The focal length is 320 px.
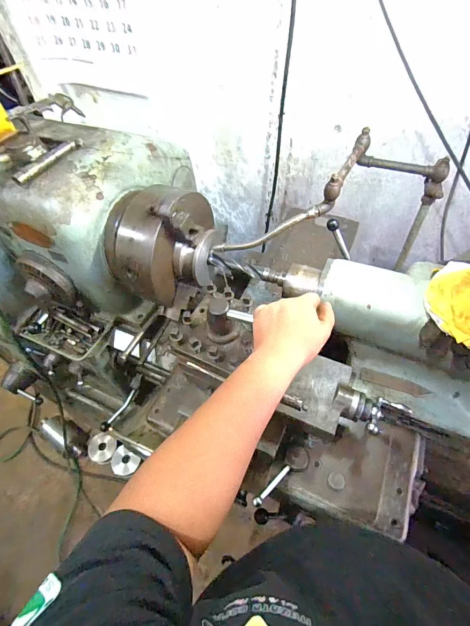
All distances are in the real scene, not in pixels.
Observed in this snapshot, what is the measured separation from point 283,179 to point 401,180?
39.7cm

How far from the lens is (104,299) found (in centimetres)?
80.2

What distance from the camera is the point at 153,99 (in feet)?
3.701

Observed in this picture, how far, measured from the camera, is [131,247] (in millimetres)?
620

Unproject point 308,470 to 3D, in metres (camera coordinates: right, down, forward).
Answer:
(0.139, 0.300, 0.599)

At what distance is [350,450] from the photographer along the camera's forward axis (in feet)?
2.018

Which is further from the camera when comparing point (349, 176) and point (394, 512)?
point (349, 176)

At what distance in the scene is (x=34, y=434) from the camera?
1416 millimetres

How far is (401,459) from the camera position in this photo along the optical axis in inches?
23.54

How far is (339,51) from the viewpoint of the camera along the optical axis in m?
0.827

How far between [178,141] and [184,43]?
0.310 m

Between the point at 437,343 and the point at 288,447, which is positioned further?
the point at 288,447

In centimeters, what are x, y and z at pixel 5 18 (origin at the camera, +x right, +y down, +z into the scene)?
(-82.2, -105.7, 113.0)

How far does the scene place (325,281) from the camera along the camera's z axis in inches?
22.74

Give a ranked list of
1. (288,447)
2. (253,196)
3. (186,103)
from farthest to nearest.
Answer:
(253,196) → (186,103) → (288,447)

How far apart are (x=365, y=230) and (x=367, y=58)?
0.540 meters

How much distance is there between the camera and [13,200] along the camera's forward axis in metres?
0.622

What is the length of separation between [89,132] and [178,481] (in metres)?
0.755

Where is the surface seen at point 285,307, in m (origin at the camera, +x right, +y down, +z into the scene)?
(0.068, -0.008, 0.424)

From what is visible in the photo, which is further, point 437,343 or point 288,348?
point 437,343

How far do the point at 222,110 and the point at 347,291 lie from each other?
890 millimetres

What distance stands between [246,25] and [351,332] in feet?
2.974

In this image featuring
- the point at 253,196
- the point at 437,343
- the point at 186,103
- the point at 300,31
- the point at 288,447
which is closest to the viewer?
the point at 437,343
